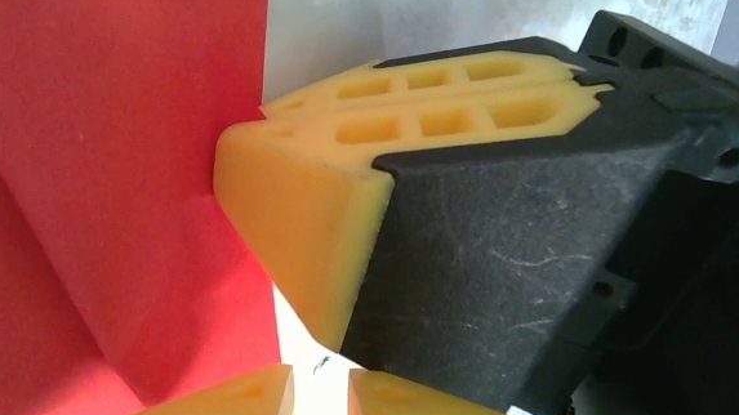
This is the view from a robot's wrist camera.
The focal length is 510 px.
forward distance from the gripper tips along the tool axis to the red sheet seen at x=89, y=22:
8 mm
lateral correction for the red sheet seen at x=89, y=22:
left
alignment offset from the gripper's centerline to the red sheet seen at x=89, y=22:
34 mm to the left, then 63 mm up
